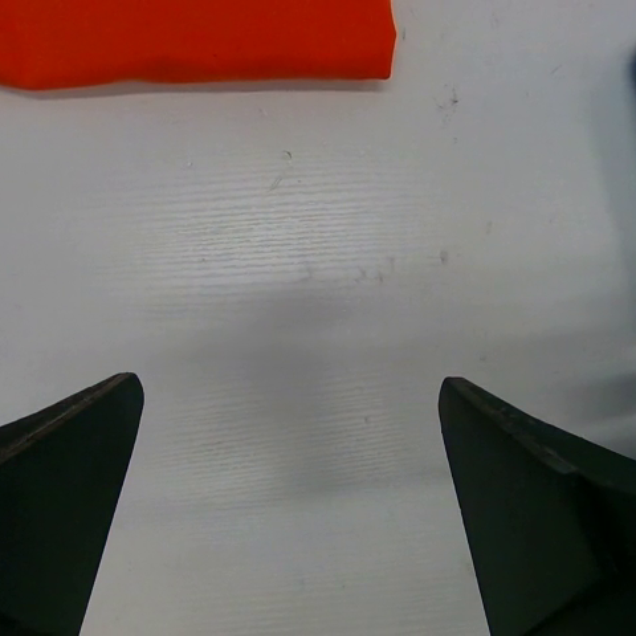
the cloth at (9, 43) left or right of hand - left
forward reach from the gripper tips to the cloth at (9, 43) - 18.3 cm
